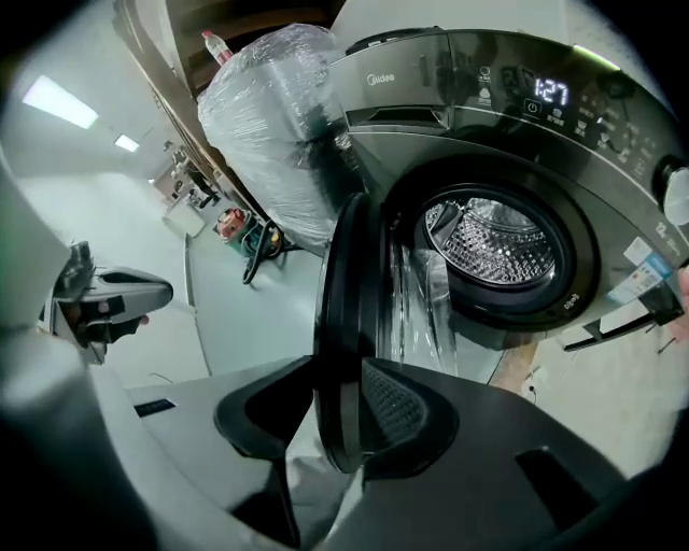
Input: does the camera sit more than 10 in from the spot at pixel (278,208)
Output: Yep
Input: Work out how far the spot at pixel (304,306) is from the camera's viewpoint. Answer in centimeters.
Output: Somewhere near 97.1 cm.
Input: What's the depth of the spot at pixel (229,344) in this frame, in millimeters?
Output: 1020 mm, roughly.
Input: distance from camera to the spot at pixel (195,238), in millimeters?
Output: That's 2386 mm.
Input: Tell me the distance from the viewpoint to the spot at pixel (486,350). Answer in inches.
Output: Maybe 20.6 in.
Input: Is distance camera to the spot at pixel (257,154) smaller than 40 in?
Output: Yep
